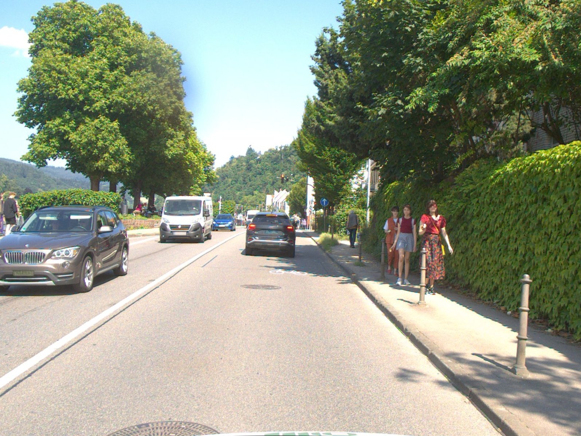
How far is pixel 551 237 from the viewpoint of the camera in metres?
8.17

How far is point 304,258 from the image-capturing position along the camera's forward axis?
19.9 metres

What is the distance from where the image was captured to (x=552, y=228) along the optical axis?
8.06 metres

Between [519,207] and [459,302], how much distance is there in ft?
5.79

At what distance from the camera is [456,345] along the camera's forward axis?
652 centimetres

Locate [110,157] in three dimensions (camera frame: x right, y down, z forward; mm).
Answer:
(-13048, -4143, 42212)

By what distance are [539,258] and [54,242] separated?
26.1 ft

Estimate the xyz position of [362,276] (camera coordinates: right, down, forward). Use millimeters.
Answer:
(1669, 1291, 13620)

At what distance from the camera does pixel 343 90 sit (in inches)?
713

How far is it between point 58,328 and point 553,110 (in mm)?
10015

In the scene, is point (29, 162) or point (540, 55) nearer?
point (540, 55)

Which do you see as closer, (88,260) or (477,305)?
(477,305)

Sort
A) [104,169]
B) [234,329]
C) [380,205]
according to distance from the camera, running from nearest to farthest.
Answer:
[234,329] → [380,205] → [104,169]

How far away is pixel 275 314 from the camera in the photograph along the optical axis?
875cm

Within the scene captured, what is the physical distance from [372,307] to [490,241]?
2.41 m

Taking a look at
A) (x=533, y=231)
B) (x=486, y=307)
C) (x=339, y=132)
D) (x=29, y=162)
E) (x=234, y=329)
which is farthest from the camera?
(x=29, y=162)

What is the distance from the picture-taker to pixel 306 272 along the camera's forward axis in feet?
49.4

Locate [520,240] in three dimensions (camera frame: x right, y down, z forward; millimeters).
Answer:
(3567, 336, 9169)

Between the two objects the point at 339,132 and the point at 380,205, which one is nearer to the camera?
the point at 339,132

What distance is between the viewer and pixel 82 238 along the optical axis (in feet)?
35.3

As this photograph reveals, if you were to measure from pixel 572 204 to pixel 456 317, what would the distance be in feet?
6.95

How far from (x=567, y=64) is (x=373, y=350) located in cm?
544

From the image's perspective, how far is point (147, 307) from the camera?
887 cm
